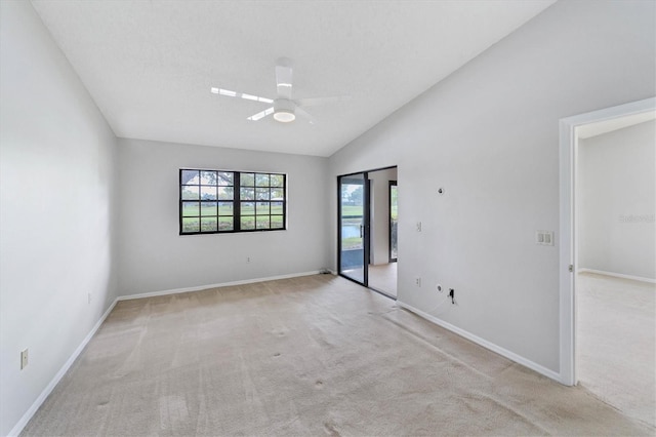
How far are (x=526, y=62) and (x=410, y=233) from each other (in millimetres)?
2283

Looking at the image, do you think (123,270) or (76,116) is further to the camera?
(123,270)

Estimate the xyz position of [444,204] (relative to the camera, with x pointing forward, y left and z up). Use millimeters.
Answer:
(3424, -1458, 173)

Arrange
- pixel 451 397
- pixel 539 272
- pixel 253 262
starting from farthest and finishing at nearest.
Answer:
pixel 253 262
pixel 539 272
pixel 451 397

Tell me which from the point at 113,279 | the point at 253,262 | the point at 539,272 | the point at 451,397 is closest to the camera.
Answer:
the point at 451,397

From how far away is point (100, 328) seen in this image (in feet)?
11.0

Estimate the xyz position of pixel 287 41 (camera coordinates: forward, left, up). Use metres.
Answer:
(2.52, 0.37, 1.63)

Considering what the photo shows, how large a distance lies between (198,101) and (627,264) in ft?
25.4

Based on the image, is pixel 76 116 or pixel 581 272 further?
pixel 581 272

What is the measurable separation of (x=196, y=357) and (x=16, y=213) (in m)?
1.85

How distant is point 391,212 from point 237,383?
18.6 ft

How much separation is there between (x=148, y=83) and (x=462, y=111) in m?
3.53

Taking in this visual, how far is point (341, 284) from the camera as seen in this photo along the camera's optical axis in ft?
17.2

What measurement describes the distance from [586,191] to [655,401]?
4.99 metres

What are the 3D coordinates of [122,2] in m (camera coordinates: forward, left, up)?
(2.02, 1.52, 1.60)

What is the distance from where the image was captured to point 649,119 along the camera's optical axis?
15.1 feet

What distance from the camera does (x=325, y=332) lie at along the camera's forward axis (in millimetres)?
3256

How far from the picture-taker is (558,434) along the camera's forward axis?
1764mm

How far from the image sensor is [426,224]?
3680 millimetres

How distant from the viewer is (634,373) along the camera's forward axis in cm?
236

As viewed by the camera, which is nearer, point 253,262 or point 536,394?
point 536,394

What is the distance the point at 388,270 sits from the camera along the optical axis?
6.39 m

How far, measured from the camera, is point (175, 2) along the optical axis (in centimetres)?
206
